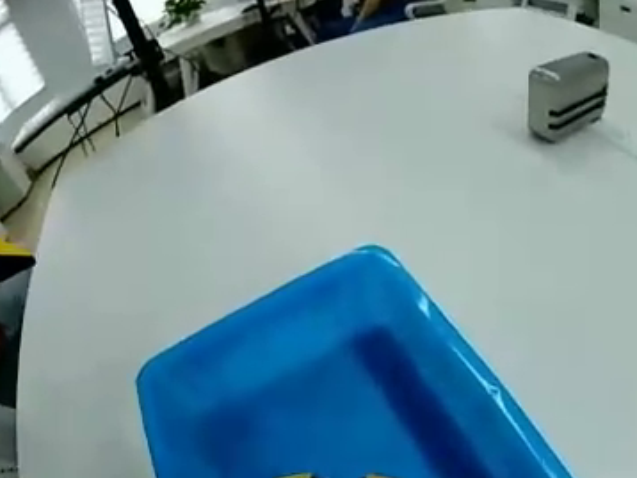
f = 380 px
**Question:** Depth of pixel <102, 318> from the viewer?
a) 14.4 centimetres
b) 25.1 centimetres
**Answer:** b)

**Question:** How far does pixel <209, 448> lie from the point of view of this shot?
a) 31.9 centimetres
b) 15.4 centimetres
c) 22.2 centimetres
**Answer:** b)

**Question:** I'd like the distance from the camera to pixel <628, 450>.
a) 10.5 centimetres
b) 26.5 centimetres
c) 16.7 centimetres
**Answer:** a)

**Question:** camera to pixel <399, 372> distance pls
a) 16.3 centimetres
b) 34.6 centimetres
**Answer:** a)

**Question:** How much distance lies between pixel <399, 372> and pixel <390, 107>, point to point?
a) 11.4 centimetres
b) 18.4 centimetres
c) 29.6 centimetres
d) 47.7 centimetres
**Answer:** c)

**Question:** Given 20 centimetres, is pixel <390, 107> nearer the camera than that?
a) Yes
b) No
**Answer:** b)

